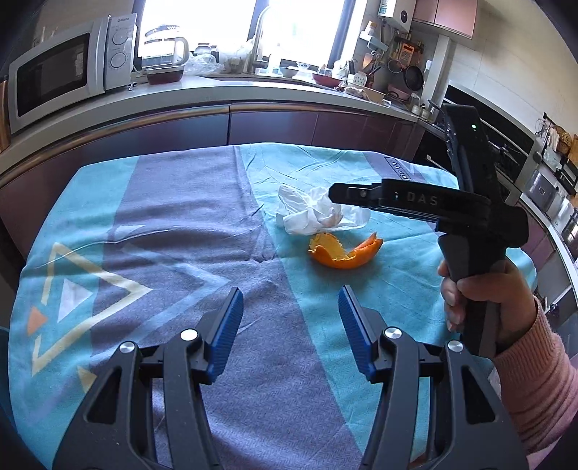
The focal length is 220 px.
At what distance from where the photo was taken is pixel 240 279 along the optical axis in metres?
0.18

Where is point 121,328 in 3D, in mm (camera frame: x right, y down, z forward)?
(-124, 69, 116)

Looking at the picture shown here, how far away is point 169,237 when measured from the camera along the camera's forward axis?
0.19 meters

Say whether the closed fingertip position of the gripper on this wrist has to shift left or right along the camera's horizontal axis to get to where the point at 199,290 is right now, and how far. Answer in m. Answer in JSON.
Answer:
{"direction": "left", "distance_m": 0.071}

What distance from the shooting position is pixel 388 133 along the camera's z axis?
3.630 feet

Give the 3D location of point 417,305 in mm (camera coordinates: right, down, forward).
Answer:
(128, 72, 192)

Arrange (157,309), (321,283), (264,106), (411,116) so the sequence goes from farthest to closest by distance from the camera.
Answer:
(411,116), (264,106), (321,283), (157,309)

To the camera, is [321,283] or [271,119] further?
[271,119]

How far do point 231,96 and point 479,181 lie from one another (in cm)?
56.4

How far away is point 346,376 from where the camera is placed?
13.4cm

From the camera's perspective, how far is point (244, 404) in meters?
0.11

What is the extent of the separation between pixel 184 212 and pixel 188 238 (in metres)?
0.04

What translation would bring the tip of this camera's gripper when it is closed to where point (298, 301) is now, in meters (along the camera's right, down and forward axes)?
(0.006, 0.019, 0.043)

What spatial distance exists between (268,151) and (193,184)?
0.476ft

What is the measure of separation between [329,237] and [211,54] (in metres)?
1.06

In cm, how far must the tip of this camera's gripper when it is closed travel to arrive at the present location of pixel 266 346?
4.7

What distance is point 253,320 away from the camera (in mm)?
154

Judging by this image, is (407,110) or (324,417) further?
(407,110)

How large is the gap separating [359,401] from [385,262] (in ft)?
0.49

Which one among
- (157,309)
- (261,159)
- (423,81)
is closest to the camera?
(157,309)

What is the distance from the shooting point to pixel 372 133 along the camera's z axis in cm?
100.0

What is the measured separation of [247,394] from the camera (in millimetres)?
113

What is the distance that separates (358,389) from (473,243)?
134 mm

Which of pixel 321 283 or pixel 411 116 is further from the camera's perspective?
pixel 411 116

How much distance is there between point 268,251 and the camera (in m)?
0.21

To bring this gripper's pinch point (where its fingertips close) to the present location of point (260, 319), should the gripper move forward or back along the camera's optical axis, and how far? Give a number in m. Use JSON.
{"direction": "forward", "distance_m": 0.025}

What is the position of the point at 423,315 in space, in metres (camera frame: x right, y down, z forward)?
(0.132, 0.081, 0.184)
